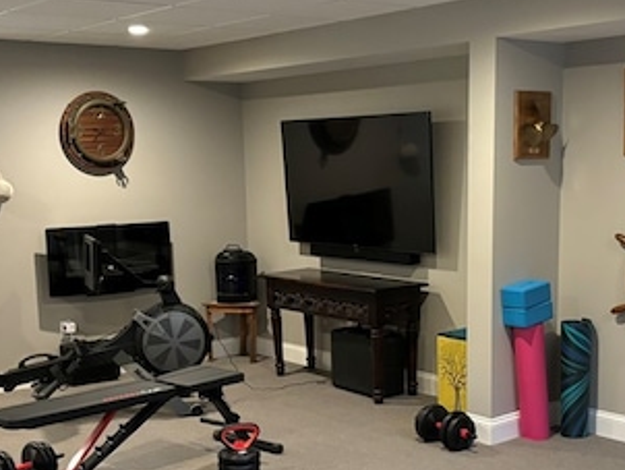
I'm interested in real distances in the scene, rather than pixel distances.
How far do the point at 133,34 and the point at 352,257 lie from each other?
207cm

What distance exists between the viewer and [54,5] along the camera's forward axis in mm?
5170

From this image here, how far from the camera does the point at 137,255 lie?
285 inches

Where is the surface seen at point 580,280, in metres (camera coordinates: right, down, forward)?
(1.50, 0.26, 5.47)

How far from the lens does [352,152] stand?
6651mm

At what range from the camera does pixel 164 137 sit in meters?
7.50

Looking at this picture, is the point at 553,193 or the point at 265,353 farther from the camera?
the point at 265,353

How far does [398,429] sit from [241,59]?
2.81 meters

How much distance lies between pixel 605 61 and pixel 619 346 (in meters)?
1.53

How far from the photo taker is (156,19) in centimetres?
576

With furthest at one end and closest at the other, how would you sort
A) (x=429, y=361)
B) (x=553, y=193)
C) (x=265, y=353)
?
(x=265, y=353) → (x=429, y=361) → (x=553, y=193)

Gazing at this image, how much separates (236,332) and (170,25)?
2.72 m

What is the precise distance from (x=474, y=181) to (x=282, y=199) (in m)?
2.52

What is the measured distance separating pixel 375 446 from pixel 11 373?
7.21 feet

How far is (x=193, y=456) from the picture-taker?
5208mm

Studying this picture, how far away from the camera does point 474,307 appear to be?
5.38 m

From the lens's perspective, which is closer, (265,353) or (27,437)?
(27,437)

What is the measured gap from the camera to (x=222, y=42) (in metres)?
6.96

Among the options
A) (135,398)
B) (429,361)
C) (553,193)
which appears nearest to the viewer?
(135,398)

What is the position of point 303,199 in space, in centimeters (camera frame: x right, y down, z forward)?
(-6, -25, 711)

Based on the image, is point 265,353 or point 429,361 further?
point 265,353

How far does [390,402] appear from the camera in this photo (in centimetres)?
626

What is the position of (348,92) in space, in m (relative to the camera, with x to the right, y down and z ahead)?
(0.25, -0.97, 6.90)
